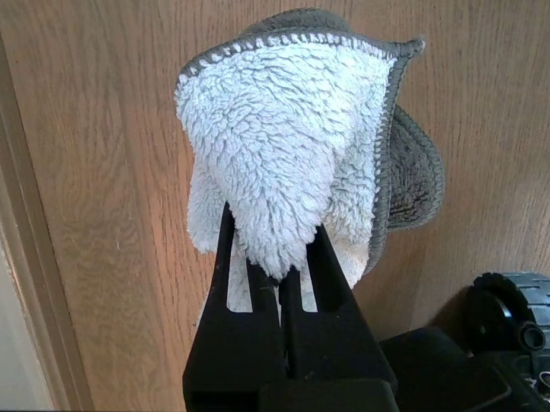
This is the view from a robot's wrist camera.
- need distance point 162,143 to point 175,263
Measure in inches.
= 6.5
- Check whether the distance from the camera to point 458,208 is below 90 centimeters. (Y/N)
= Y
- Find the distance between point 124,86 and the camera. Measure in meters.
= 0.416
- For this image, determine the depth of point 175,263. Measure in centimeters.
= 51.3
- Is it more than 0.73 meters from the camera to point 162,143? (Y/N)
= N
